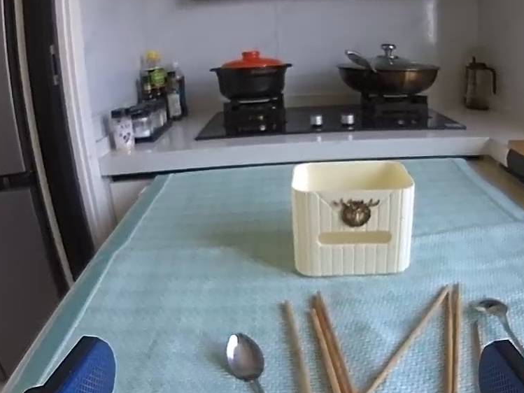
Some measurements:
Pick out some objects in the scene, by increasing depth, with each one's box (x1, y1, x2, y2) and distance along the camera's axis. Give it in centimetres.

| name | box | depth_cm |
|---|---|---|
| cream plastic container | [292, 161, 415, 276] | 55.7 |
| black pot | [338, 64, 439, 96] | 120.1 |
| black pot | [211, 63, 291, 101] | 124.9 |
| black gas stove | [196, 95, 465, 140] | 127.5 |

